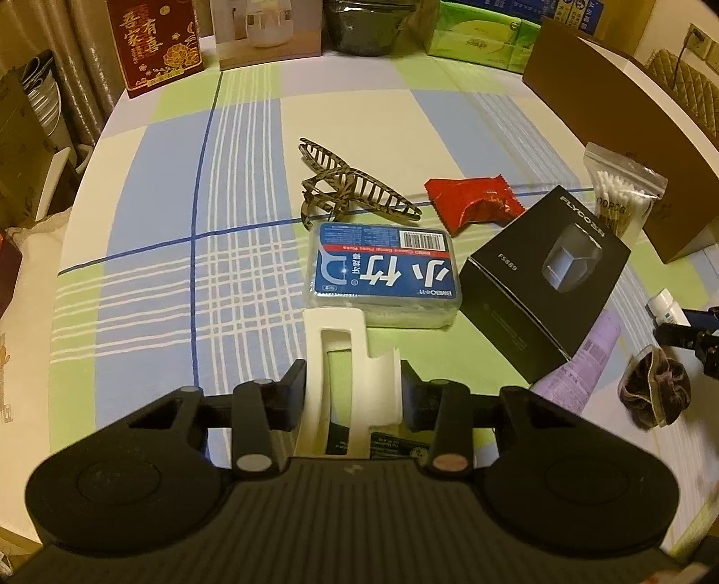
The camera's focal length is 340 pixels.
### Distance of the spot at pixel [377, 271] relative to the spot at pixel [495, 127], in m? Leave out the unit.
0.255

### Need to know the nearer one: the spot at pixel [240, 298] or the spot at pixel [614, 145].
spot at pixel [240, 298]

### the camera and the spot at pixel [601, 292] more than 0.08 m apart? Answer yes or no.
yes

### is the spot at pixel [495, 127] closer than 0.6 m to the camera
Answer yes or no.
yes

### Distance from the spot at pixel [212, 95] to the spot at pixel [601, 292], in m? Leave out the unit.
0.407

